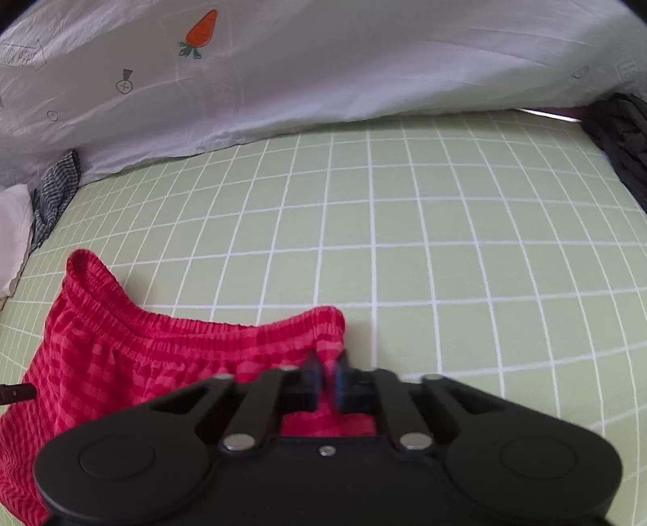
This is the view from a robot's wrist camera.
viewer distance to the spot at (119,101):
28.1 centimeters
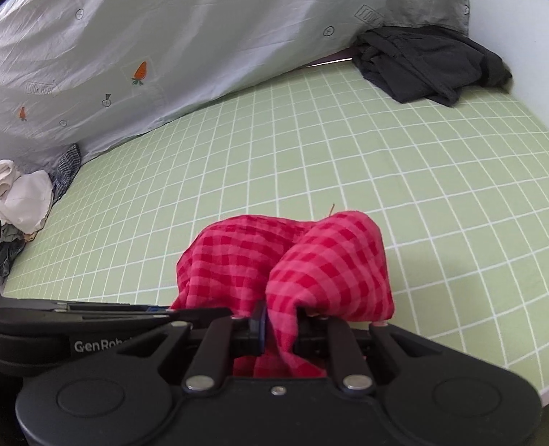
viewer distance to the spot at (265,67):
49.5 centimeters
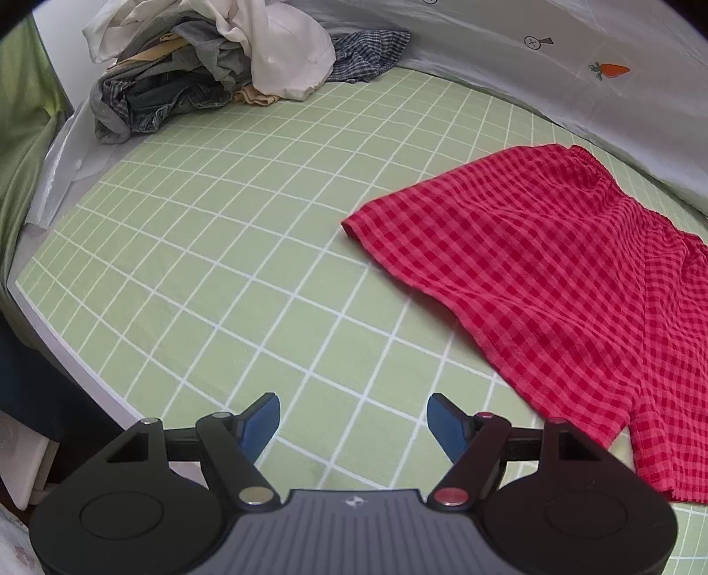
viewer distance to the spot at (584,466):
5.9 centimeters
